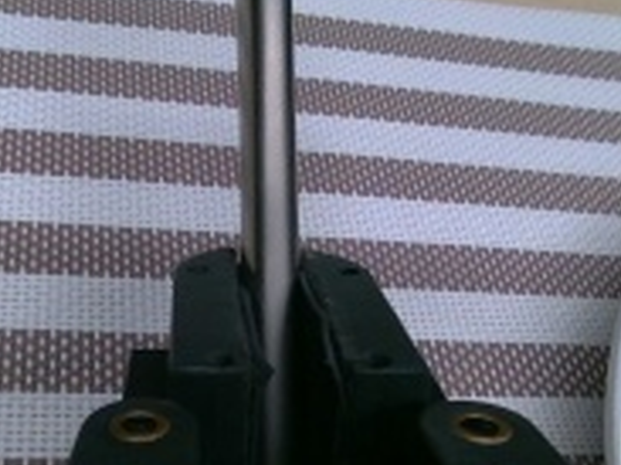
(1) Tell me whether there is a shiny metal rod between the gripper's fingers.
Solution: Yes, there is.
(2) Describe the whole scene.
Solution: Two dark gripper fingers come in from the bottom of the view, with a shiny metal rod running up between them. Behind them is a woven surface with brown and white stripes. A pale curved edge shows at the right side, and a bit of tan surface is visible at the top right.
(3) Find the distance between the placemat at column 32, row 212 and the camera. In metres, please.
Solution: 0.135 meters
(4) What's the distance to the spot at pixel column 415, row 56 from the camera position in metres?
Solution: 0.194 meters
